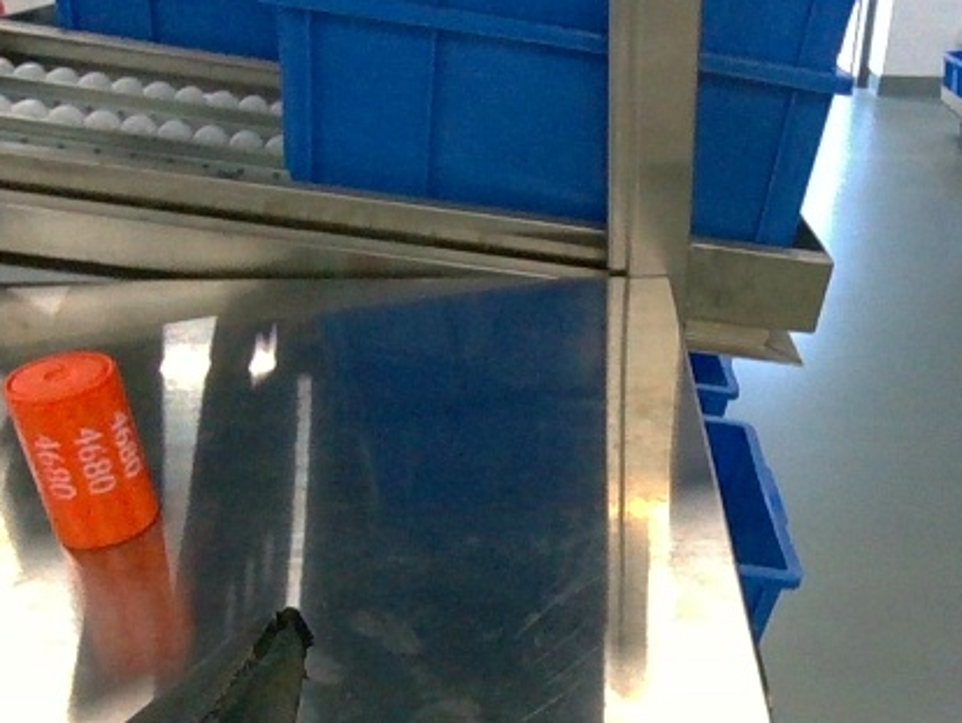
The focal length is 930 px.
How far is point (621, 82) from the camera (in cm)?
67.1
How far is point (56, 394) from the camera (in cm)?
40.5
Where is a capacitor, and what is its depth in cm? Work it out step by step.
Location: (80, 449)
Edges: (51, 357), (120, 542)
Size in the image = √((120 − 51)² + (542 − 357)²) = 197 px
Real size ≈ 9.2 cm
Distance = focal length × real size / size in the image = 930 × 9.2 / 197 = 43.4 cm
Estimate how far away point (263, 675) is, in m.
0.093
